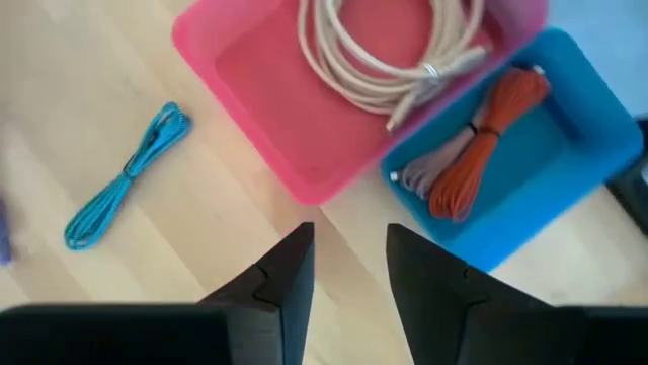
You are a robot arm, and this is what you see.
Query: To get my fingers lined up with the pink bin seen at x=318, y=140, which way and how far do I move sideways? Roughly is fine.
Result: It's 15 mm to the left.
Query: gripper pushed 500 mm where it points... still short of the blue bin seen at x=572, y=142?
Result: No.
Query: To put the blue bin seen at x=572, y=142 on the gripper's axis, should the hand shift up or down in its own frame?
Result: Shift down.
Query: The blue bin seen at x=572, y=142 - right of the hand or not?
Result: Yes.
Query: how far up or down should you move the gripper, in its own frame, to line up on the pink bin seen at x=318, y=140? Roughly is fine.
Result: Move 21 mm down.
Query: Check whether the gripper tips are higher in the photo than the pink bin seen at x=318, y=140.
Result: No.
